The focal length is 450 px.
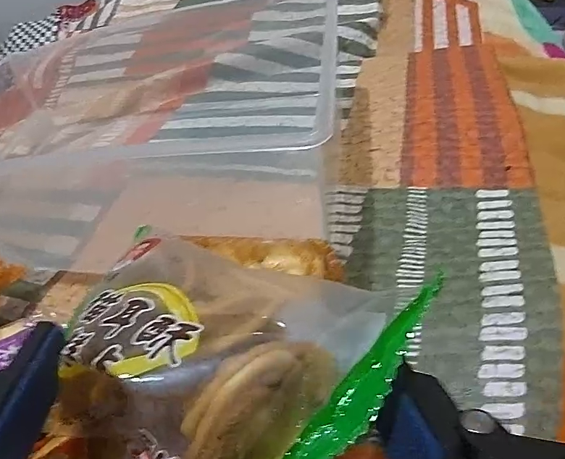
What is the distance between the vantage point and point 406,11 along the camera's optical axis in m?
0.365

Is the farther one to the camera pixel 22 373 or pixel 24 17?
pixel 24 17

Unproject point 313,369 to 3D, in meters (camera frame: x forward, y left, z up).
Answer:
(0.084, -0.007, -0.027)

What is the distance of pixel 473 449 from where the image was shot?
0.071m

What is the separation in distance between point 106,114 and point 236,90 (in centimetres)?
10.8

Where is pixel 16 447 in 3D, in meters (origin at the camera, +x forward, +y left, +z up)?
(0.070, 0.051, -0.044)

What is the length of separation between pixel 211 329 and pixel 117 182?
0.290 feet

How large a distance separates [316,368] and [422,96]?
8.56 inches

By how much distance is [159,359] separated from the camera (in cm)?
8.6

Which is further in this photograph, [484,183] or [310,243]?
[484,183]

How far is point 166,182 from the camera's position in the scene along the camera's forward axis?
15.2 cm

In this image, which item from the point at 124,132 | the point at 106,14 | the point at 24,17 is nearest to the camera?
the point at 124,132

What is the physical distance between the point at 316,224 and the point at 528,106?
0.578ft

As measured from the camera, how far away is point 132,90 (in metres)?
0.334

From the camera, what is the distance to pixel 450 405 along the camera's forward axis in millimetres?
83

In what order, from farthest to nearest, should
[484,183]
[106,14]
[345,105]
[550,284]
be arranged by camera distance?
[106,14]
[345,105]
[484,183]
[550,284]

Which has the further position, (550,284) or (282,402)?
(550,284)

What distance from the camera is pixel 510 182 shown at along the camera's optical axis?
0.195 metres

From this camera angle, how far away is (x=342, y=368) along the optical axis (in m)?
0.086

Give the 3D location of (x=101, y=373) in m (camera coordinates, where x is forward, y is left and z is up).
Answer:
(0.089, 0.039, -0.032)

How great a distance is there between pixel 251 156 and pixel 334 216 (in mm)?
78

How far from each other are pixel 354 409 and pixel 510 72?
279mm

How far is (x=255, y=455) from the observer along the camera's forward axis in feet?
0.265
